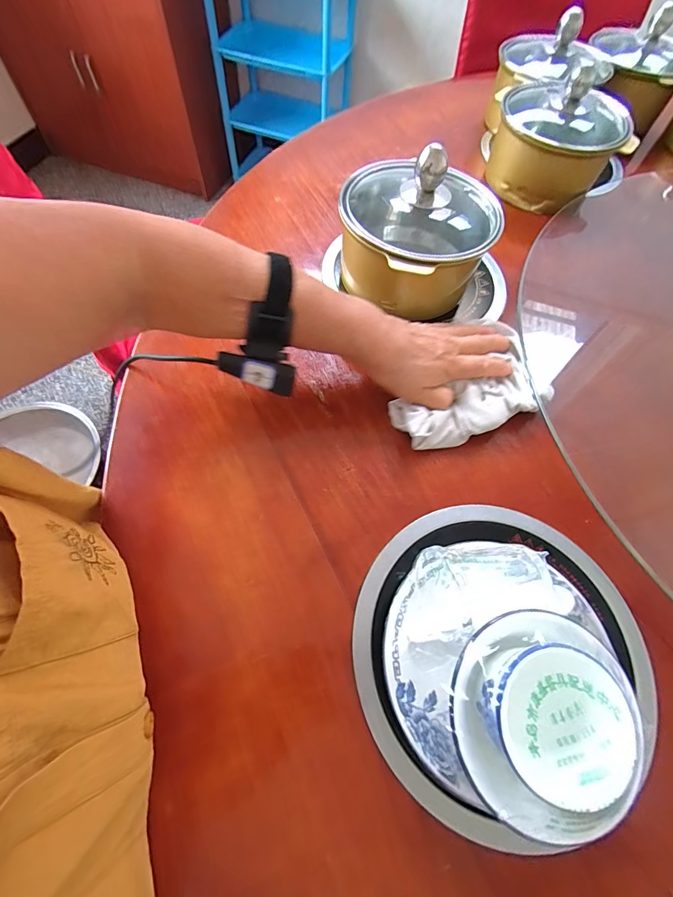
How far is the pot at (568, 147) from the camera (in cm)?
54.0
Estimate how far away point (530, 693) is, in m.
0.215
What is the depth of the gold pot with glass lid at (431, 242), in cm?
42.3
